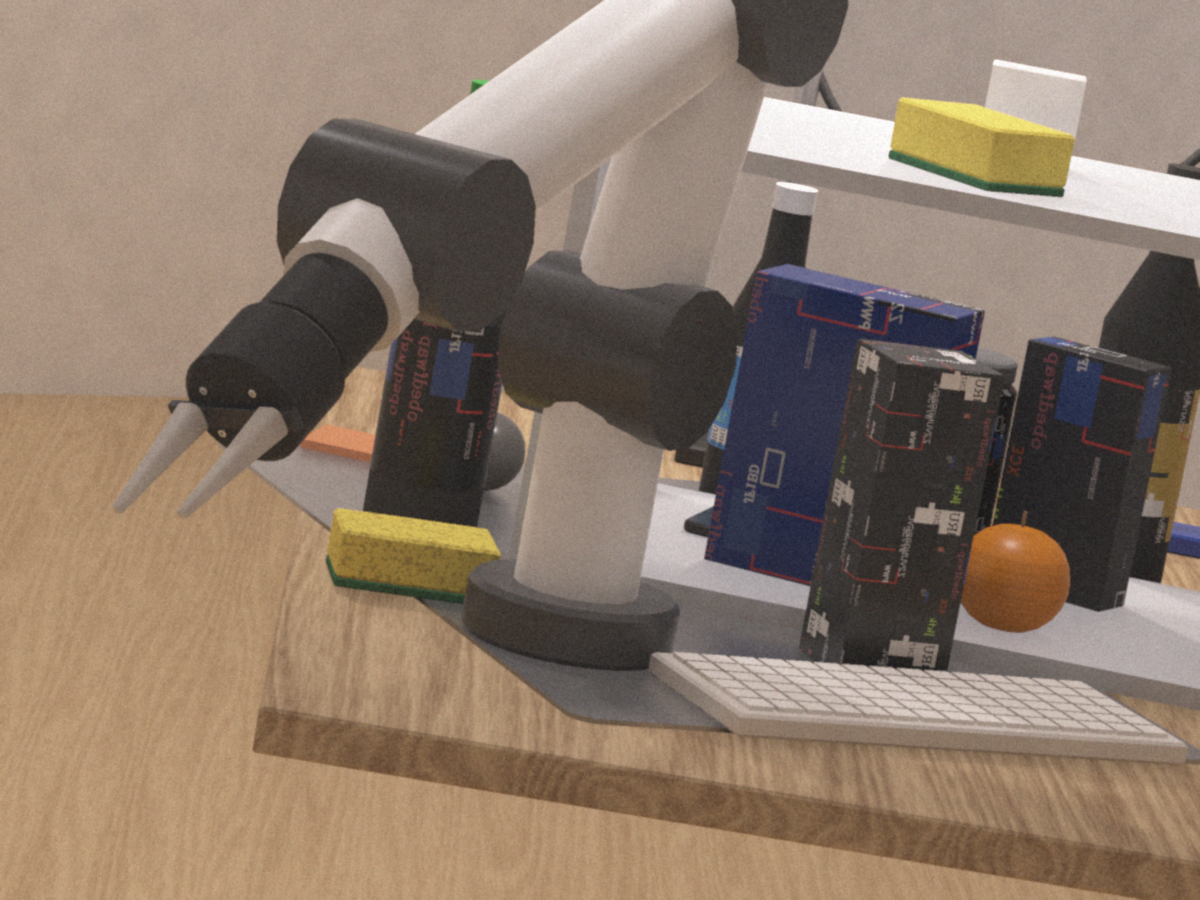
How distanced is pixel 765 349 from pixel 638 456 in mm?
282

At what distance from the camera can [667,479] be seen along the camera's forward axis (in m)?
3.49

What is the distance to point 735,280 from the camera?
716.0 cm

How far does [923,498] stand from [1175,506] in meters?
0.49

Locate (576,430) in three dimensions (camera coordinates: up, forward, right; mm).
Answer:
(12, 2875, -14)

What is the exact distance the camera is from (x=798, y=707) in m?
2.80

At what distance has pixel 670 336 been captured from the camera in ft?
9.32

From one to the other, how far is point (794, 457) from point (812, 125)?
240 millimetres

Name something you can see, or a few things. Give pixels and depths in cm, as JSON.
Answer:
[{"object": "keyboard", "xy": [913, 708], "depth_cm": 285.0}]

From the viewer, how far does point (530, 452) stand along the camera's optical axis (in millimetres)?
3085

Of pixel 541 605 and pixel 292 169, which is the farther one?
pixel 541 605

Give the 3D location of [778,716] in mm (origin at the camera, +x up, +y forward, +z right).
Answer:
(-154, 2784, 103)

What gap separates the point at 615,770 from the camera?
8.779 ft

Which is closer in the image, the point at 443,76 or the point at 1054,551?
the point at 1054,551

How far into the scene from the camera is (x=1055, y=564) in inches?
121.80

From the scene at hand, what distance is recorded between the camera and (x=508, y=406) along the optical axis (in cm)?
368.2

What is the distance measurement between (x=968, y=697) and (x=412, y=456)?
42.7 centimetres

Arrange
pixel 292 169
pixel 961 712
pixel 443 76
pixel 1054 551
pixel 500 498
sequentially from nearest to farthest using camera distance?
pixel 292 169 < pixel 961 712 < pixel 1054 551 < pixel 500 498 < pixel 443 76
